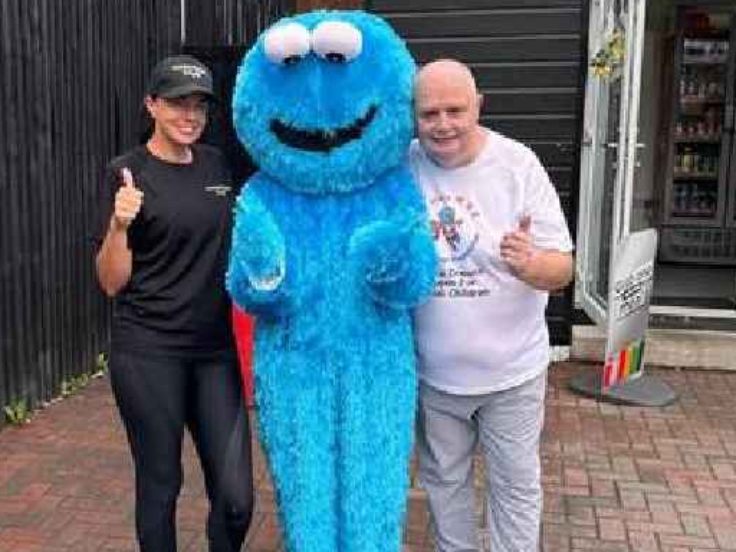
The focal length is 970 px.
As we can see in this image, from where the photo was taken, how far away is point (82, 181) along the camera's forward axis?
231 inches

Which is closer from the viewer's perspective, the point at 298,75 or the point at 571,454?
the point at 298,75

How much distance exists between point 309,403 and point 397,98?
2.96 ft

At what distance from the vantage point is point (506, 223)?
279 centimetres

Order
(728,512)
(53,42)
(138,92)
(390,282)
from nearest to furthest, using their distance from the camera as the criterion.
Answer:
(390,282)
(728,512)
(53,42)
(138,92)

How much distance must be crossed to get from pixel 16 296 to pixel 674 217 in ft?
21.5

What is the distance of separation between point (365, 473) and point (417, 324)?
18.3 inches

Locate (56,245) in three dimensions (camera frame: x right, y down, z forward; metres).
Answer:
(-1.81, -0.18, 5.59)

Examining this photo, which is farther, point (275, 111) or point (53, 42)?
point (53, 42)

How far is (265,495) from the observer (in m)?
4.31

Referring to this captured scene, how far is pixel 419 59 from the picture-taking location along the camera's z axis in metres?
6.62

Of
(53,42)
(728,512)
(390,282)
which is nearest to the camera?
(390,282)

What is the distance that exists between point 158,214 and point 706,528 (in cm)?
271

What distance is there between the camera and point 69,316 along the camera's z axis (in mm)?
5765

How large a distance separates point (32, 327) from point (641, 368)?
11.8 feet

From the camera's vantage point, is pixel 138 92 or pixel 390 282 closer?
pixel 390 282

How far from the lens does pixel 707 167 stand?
31.3 ft

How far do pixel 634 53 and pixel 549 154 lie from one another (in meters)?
1.08

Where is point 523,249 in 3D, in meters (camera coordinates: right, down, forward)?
(0.42, -0.07, 2.67)

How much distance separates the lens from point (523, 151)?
2840mm

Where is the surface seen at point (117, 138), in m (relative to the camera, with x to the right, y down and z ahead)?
(-1.63, -0.89, 6.27)

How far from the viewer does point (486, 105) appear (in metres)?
6.58

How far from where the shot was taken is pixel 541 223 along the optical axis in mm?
2789
